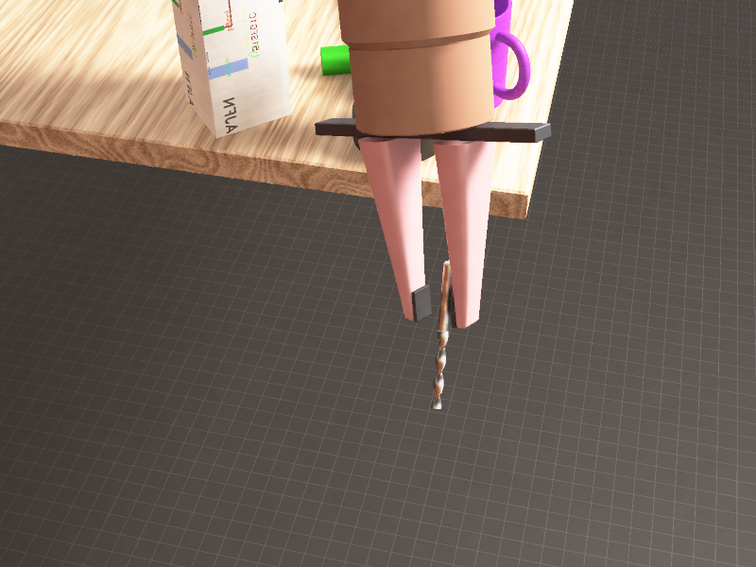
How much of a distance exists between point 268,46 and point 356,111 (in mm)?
476

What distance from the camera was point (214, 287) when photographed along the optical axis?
1.944m

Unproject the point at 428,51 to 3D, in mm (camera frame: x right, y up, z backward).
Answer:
(21, 95, -450)

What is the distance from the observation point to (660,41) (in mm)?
2537

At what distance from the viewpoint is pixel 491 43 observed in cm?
94.2

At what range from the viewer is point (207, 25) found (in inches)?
35.01

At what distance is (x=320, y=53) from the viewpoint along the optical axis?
3.387ft

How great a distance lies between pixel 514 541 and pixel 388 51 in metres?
1.209

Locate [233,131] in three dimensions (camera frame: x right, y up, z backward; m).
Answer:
(-0.127, 0.134, -0.968)

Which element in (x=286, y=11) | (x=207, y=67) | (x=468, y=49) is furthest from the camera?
(x=286, y=11)

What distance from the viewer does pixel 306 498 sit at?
63.48 inches

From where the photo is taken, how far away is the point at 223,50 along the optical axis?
912 mm

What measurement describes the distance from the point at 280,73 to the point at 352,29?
0.507m

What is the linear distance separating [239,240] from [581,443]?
2.441 ft

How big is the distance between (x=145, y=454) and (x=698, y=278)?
100.1 centimetres

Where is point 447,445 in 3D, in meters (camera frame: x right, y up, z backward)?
(0.106, -0.248, -1.682)

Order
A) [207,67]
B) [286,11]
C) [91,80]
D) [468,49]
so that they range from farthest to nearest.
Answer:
[286,11], [91,80], [207,67], [468,49]

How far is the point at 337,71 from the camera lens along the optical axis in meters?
1.025

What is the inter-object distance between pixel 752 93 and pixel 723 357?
816 millimetres

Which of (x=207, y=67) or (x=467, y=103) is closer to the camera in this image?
(x=467, y=103)

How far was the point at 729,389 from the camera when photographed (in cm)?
175.9

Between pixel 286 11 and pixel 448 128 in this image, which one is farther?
pixel 286 11

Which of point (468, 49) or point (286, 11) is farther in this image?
point (286, 11)
